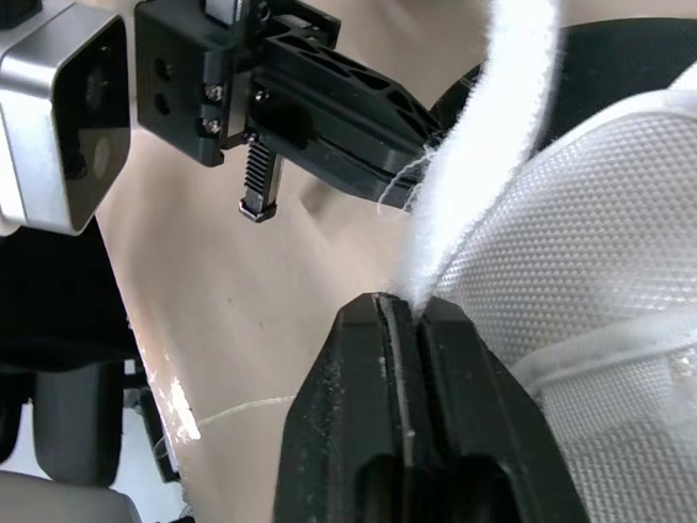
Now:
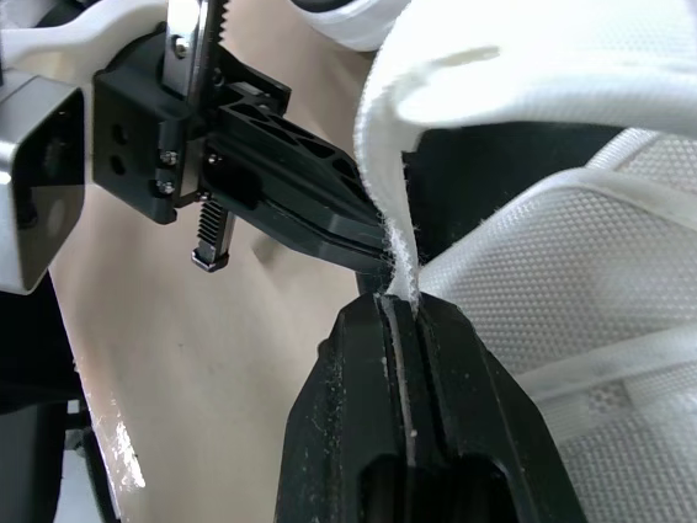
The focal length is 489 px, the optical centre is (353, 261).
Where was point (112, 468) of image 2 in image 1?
[168, 420]
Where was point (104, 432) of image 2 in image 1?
[159, 387]
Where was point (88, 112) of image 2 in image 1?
[130, 47]
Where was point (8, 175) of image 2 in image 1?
[49, 102]
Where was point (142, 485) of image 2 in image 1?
[197, 437]
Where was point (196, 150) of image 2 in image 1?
[242, 87]
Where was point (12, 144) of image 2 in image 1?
[53, 69]
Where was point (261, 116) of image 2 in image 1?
[310, 48]
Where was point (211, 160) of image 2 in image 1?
[258, 98]
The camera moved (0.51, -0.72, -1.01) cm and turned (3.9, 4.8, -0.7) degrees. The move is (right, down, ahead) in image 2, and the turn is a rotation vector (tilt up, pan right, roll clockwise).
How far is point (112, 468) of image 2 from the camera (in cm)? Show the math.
Same point in image 1: (168, 420)
Lens distortion: small
With the camera's turn undone = (168, 420) rotated by (-3.9, -4.8, 0.7) degrees = (112, 462)
Parallax in y = 462 − 468 = -6 px, too small to triangulate
Depth ≈ 25.0 cm
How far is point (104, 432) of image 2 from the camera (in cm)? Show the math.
Same point in image 1: (159, 387)
Lens distortion: small
With the camera's turn undone = (159, 387) rotated by (-3.9, -4.8, 0.7) degrees = (103, 426)
Parallax in y = 426 − 432 = -6 px, too small to triangulate
Depth ≈ 25.6 cm
